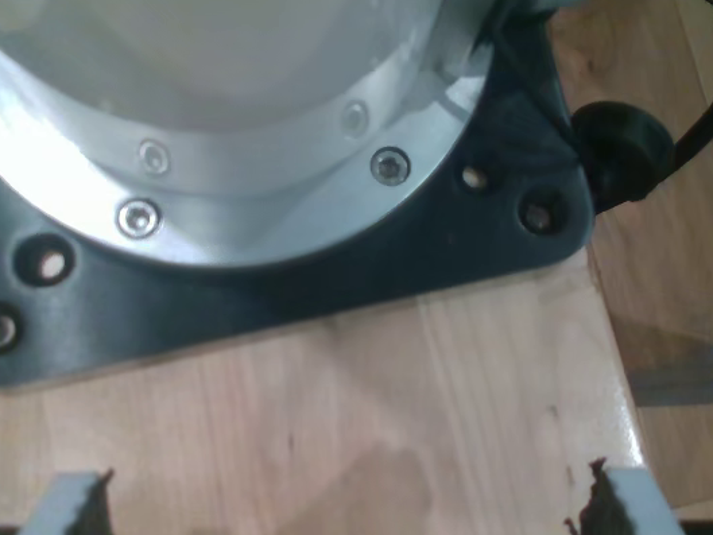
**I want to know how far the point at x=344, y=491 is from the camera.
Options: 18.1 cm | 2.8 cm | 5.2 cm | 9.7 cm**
18.1 cm

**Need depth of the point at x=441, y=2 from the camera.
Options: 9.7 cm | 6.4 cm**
9.7 cm

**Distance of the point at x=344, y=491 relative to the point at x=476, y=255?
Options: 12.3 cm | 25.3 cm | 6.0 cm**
6.0 cm

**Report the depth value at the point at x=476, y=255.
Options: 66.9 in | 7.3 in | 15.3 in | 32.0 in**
7.3 in

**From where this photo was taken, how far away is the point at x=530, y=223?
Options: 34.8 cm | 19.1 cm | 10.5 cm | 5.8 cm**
19.1 cm

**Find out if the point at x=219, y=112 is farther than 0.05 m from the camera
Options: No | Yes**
Yes

